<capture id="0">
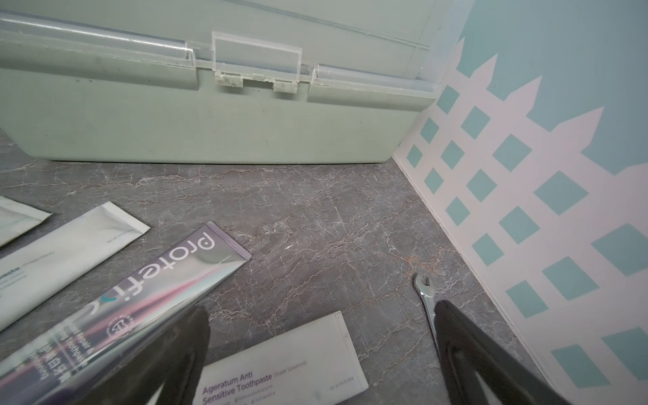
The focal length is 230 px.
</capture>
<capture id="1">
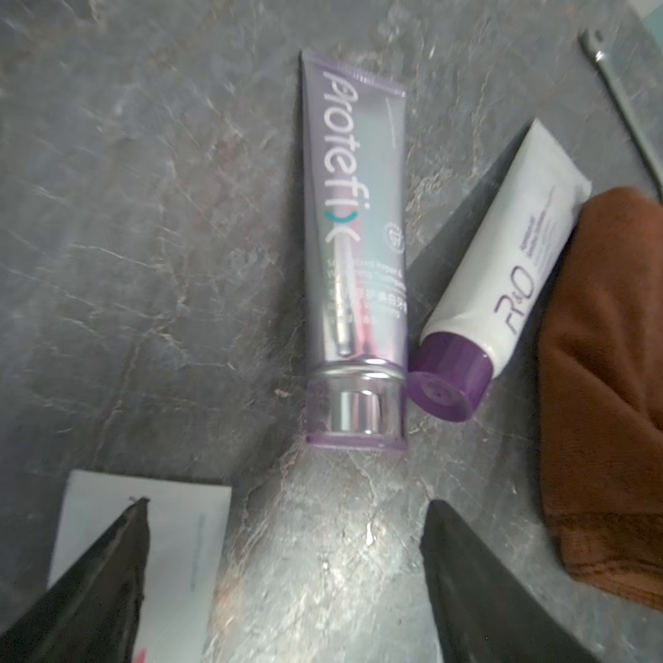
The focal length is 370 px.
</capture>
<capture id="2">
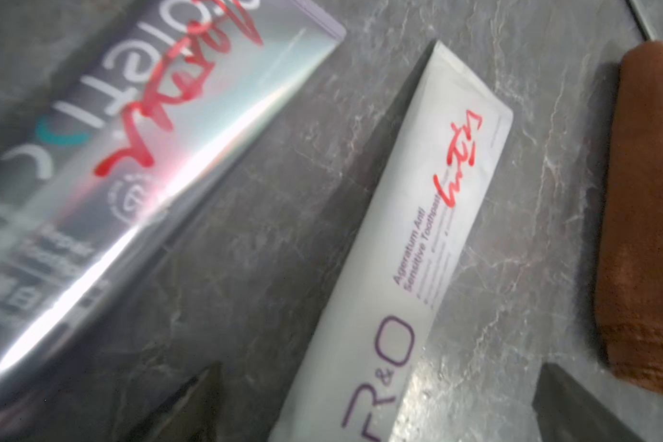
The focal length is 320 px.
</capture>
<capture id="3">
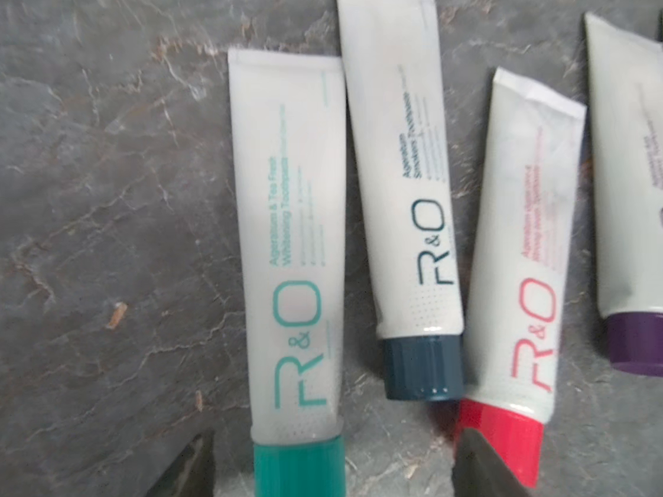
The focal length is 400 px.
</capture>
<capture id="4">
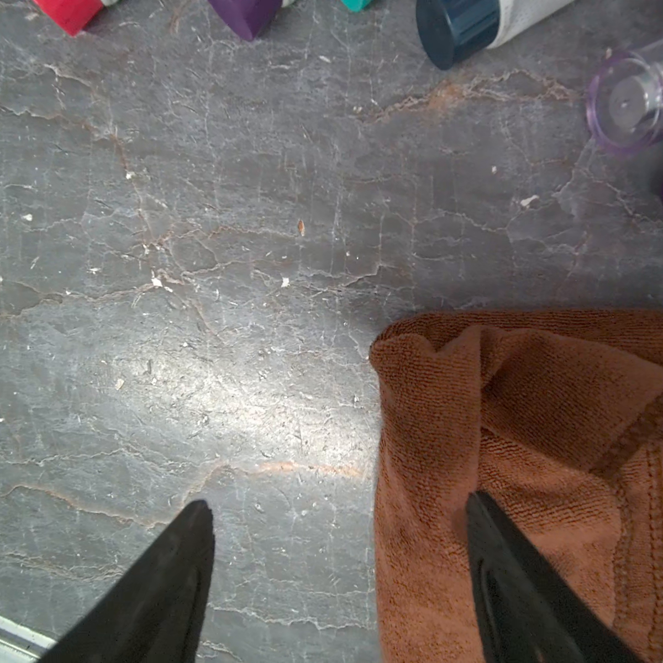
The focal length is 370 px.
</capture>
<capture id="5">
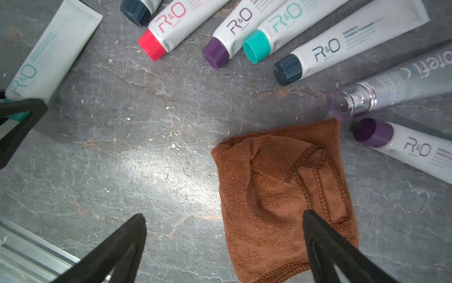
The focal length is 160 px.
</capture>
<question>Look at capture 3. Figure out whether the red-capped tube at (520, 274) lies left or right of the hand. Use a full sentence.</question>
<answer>The side of the gripper that the red-capped tube at (520, 274) is on is the right.</answer>
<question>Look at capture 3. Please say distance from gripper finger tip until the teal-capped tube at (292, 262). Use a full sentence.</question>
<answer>Distance from the claw tips to the teal-capped tube at (292, 262) is estimated at 5.7 centimeters.</answer>
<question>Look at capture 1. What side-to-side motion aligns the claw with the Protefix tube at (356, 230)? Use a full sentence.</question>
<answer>The lateral offset of the Protefix tube at (356, 230) from the gripper fingertips is 2.7 centimeters to the right.</answer>
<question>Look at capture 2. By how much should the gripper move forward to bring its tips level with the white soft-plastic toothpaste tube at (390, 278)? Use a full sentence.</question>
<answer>Only counting the approach direction, the white soft-plastic toothpaste tube at (390, 278) is forward of the fingertip plane by 1.8 centimeters.</answer>
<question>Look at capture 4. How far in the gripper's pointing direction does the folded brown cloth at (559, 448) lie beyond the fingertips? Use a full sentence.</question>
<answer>Looking down the gripper's axis, the fingertips are behind the folded brown cloth at (559, 448) by 3.6 centimeters.</answer>
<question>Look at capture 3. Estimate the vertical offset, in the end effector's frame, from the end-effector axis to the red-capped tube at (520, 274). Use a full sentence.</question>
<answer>The gripper's vertical error to the red-capped tube at (520, 274), expressed in its own frame, is 1.2 centimeters up.</answer>
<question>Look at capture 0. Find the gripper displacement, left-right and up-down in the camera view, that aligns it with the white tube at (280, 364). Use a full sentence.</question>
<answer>The horizontal and vertical correction to target the white tube at (280, 364) is 2.5 centimeters to the left and 6.3 centimeters down.</answer>
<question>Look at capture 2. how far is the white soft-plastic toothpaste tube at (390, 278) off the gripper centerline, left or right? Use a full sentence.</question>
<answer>The side offset from the fingertips to the white soft-plastic toothpaste tube at (390, 278) works out to 0.5 centimeters to the right.</answer>
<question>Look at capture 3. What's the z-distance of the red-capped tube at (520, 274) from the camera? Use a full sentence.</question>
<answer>The red-capped tube at (520, 274) has a depth from the camera of 14.6 centimeters.</answer>
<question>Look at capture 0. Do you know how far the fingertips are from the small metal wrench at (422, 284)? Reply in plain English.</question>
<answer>Straight-line range from the fingertips to the small metal wrench at (422, 284): 17.6 centimeters.</answer>
